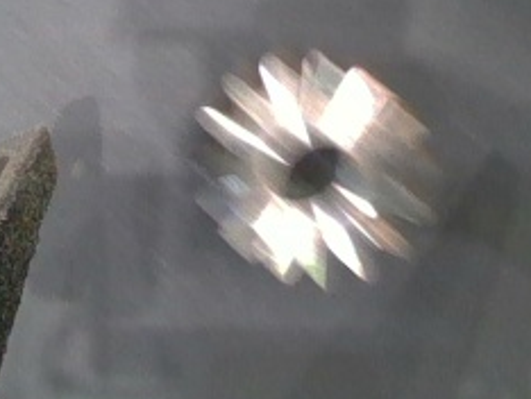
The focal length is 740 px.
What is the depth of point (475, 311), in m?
0.17
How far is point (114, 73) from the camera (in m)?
0.16
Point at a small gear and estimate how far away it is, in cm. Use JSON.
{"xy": [318, 162], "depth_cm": 13.9}
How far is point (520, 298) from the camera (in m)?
0.17
